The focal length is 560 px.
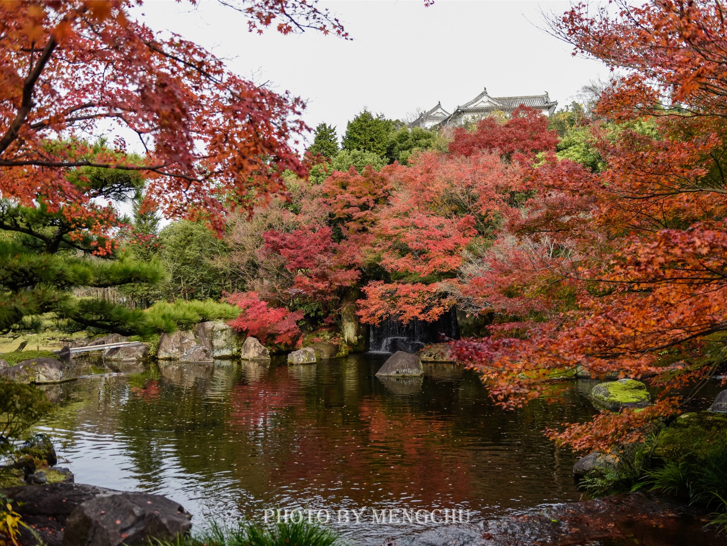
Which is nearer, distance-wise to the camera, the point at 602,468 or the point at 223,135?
the point at 223,135

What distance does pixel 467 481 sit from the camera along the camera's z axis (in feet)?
25.3

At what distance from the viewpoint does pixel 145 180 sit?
7.03m

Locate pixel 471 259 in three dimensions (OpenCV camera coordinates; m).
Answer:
(3.29, -0.43, 16.97)

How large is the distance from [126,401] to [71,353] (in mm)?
8936

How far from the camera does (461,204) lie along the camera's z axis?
18.7 m

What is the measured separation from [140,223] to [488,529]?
2576 cm

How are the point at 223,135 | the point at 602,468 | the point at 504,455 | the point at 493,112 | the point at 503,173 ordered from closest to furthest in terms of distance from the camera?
the point at 223,135
the point at 602,468
the point at 504,455
the point at 503,173
the point at 493,112

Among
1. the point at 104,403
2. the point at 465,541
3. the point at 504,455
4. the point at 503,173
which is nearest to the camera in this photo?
the point at 465,541

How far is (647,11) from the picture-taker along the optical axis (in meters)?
5.34

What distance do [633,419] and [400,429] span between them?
515 centimetres

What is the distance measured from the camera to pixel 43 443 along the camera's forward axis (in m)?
6.95

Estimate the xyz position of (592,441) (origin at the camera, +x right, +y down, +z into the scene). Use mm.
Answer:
(2671, 1959, 6485)

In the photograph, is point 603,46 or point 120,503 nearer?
point 120,503

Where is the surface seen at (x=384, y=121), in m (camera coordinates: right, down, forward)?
(1.15, -8.46, 31.01)

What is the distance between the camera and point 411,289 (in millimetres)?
19334

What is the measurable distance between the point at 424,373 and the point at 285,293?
8280mm

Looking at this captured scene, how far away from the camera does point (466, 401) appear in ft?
43.0

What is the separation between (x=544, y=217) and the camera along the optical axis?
7.59 meters

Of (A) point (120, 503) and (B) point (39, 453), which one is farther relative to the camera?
(B) point (39, 453)

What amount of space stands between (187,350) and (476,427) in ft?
48.4

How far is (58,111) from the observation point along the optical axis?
5039mm

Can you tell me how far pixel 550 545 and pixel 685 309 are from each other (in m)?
2.51
